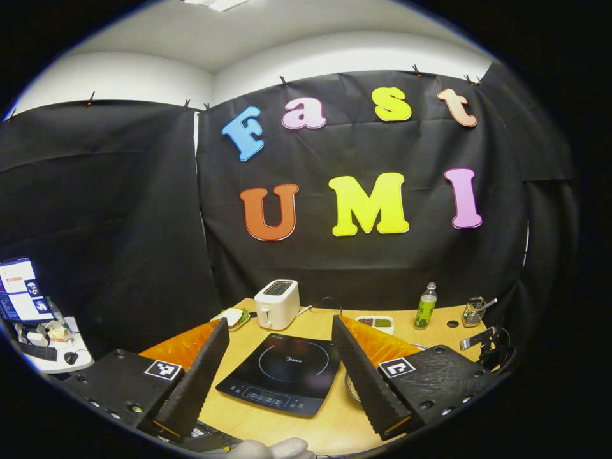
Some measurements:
(1) So is the spot at (259, 229) further from the camera than 0.4 metres, would you say? (Y/N)
Solution: Y.
(2) Looking at this photo, what's the depth of the spot at (272, 352)?
Solution: 0.483 metres.
(3) Is the spot at (419, 336) nearer the camera than the spot at (210, 125) is? (Y/N)
Solution: Y.
(4) Any idea how far the spot at (272, 352) is from the spot at (176, 132)?
Solution: 1.310 metres.
(5) Need depth of the spot at (181, 172) from the camera.
Solution: 0.939 metres.
(6) Check whether the distance from the camera to the spot at (176, 132) exceeds 0.5 metres. (Y/N)
Solution: Y.
(7) What distance is there between the spot at (419, 336) and the spot at (210, 125)?
Solution: 1.613 metres.
(8) How much distance separates the camera from the spot at (124, 192)?
Solution: 0.644 metres.
